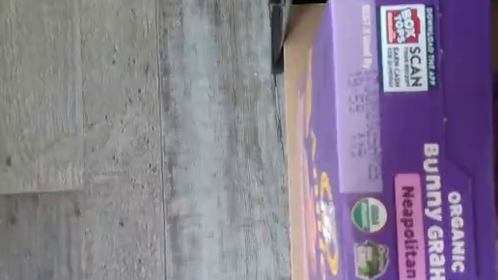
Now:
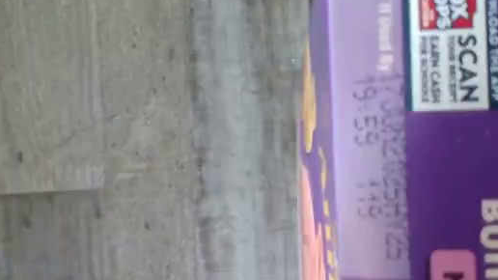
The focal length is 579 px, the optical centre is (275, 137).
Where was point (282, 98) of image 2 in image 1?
[245, 109]
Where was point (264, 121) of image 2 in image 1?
[229, 128]
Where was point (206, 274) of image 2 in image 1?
[174, 267]
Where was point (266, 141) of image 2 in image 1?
[231, 147]
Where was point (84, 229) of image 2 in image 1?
[64, 226]
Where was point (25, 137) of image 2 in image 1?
[14, 142]
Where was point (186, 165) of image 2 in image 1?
[158, 168]
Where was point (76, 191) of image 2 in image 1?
[58, 191]
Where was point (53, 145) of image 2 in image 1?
[38, 149]
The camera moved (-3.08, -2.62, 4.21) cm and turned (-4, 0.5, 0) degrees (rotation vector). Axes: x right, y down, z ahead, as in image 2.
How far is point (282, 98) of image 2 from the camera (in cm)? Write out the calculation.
In image 1: (245, 109)
Lens distortion: small
Corrected for the turn = (245, 109) rotated by (4, -0.5, 0) degrees = (240, 68)
Parallax in x = 240 - 282 = -42 px
Pixels from centre = 240 - 275 = -35 px
Depth = (focal length · move right - pixels from centre · move ahead) / parallax = (579 · (-3.08) - (-35) · 4.21) / (-42) = (-1783.32 - (-147.35)) / (-42) = -1635.97 / (-42) = 39.0 cm
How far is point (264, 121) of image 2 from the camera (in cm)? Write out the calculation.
In image 1: (229, 128)
Lens distortion: small
Corrected for the turn = (229, 128) rotated by (4, -0.5, 0) degrees = (224, 87)
Parallax in x = 224 - 264 = -40 px
Pixels from centre = 224 - 275 = -51 px
Depth = (focal length · move right - pixels from centre · move ahead) / parallax = (579 · (-3.08) - (-51) · 4.21) / (-40) = (-1783.32 - (-214.71)) / (-40) = -1568.61 / (-40) = 39.2 cm
